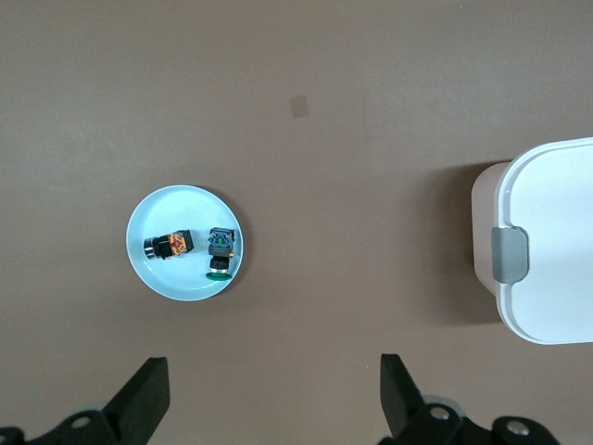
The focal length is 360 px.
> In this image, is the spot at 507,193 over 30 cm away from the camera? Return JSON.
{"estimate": true}
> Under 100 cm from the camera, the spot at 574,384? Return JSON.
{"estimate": true}
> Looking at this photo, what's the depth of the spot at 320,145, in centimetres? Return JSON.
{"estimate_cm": 53.9}
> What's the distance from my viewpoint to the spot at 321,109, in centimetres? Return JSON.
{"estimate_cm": 53.0}
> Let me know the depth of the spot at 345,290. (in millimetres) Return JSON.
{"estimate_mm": 576}
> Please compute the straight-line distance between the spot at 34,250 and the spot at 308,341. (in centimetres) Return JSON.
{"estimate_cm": 47.7}
